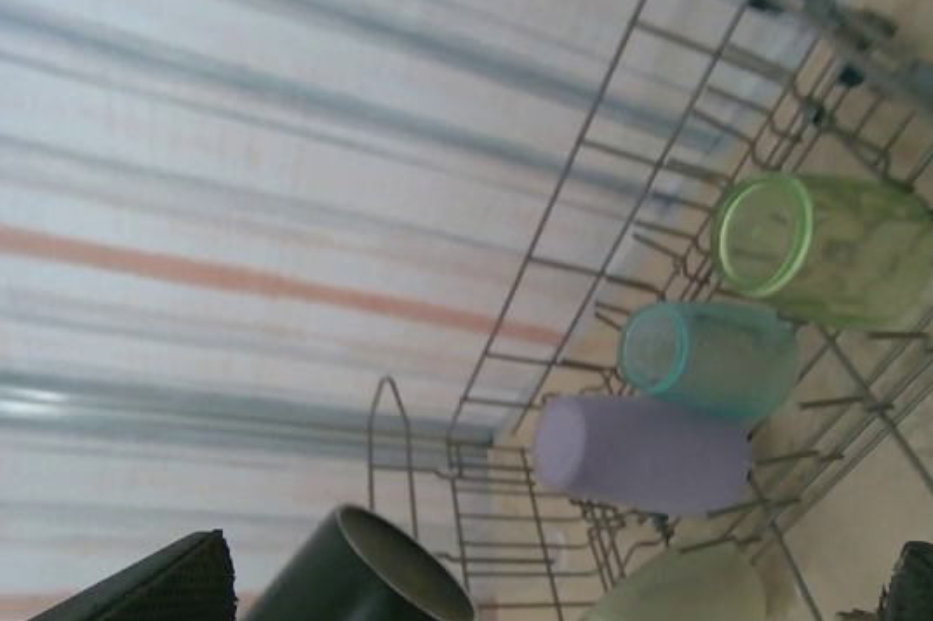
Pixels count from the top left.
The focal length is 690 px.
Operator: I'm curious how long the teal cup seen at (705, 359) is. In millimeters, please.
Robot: Maybe 115 millimeters.
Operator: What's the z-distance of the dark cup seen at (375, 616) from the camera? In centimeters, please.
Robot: Estimated at 25.3 centimeters.
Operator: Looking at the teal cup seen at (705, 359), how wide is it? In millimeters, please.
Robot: Probably around 65 millimeters.
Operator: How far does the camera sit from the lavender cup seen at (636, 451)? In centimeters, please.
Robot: Maybe 41.8 centimeters.
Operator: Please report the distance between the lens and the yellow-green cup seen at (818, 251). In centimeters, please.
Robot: About 32.3 centimeters.
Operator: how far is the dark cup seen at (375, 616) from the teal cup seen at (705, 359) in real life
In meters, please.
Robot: 0.228 meters or so.
